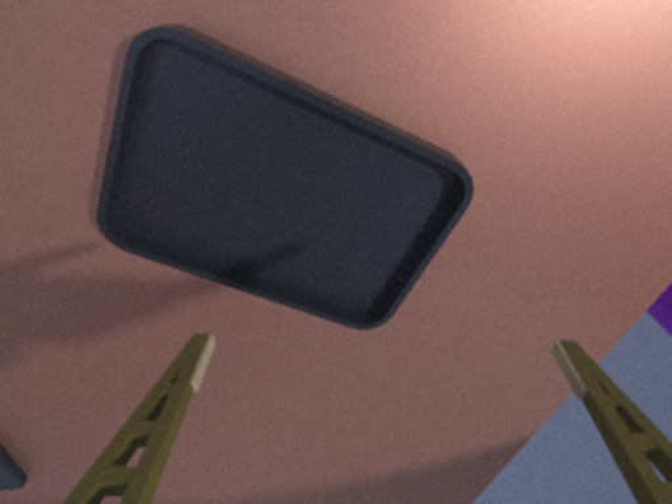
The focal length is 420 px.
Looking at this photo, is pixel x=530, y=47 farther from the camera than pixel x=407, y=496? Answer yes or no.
No

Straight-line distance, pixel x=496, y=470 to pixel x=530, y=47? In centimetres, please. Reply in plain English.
Around 33.6 cm.

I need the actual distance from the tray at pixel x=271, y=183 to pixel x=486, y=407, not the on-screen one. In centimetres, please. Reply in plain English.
I'd say 23.6 cm.

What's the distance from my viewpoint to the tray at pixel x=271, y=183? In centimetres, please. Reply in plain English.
Roughly 21.7 cm from the viewpoint.

